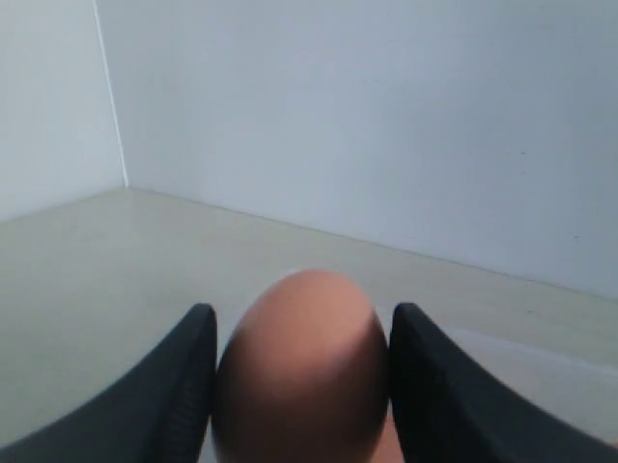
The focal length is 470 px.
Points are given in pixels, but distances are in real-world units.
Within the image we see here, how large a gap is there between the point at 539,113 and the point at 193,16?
0.41 m

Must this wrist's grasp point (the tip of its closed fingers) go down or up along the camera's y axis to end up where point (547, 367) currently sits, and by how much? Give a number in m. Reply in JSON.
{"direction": "down", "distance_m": 0.069}

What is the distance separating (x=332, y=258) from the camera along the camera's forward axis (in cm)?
49.1

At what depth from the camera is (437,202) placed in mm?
462

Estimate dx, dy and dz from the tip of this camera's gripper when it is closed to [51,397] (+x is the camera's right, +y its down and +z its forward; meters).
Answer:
(-0.167, 0.090, 0.194)

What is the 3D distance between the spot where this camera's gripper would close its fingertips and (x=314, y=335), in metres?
0.01

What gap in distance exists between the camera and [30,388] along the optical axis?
0.32 metres

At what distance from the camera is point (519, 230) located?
1.384 ft

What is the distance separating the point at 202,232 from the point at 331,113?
21.7cm

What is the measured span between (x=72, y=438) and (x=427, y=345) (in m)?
0.06

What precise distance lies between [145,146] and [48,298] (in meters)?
0.35

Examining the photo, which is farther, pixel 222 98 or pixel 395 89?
pixel 222 98

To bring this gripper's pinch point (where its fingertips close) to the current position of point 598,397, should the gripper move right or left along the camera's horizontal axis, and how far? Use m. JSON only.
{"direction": "right", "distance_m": 0.170}

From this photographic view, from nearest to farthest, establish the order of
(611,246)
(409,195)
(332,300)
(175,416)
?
(175,416) < (332,300) < (611,246) < (409,195)

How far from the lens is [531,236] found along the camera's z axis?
0.42 meters

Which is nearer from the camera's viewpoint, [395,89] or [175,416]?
[175,416]

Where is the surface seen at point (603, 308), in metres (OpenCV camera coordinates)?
(0.229, 0.075, 0.371)

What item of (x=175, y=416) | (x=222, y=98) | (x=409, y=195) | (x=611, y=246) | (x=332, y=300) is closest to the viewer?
(x=175, y=416)

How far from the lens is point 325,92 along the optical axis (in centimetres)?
50.0

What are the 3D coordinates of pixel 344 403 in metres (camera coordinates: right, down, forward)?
(0.008, 0.040, 0.100)

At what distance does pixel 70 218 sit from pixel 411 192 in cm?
47.8

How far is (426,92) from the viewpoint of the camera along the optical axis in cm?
43.3

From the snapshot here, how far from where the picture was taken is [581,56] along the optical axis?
1.150ft

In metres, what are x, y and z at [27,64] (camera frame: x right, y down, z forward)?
(-0.367, -0.193, 0.629)

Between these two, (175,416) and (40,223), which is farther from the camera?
(40,223)

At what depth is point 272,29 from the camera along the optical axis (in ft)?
1.69

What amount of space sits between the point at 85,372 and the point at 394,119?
1.106 feet
